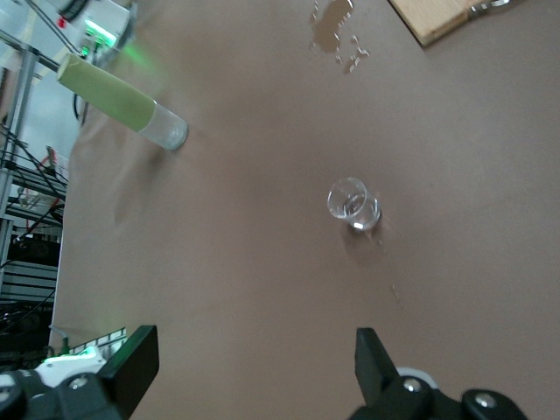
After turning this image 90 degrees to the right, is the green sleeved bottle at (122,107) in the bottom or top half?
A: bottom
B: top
B: top
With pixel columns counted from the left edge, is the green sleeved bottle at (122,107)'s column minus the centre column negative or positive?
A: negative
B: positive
A: negative
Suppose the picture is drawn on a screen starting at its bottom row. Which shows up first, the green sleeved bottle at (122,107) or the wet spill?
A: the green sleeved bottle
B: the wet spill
A: the green sleeved bottle
